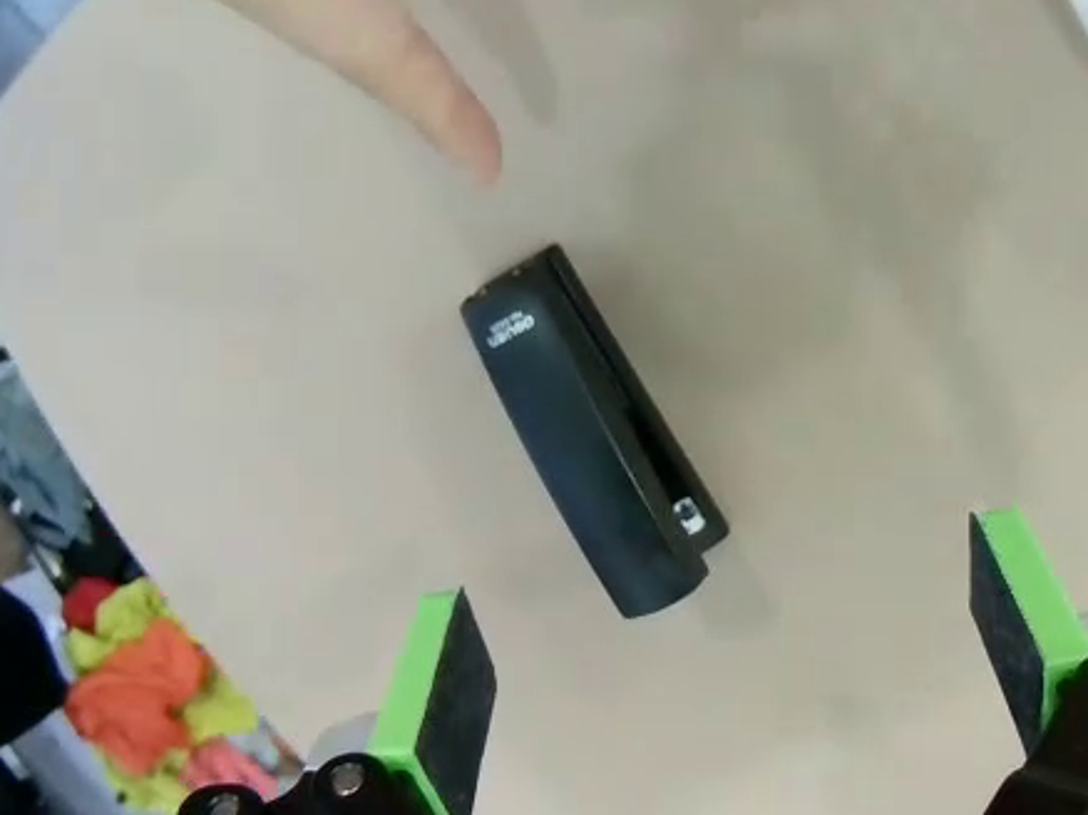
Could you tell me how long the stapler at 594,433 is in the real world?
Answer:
Around 10.9 cm, longest side.
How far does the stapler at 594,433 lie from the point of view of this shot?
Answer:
Maybe 25.4 cm.
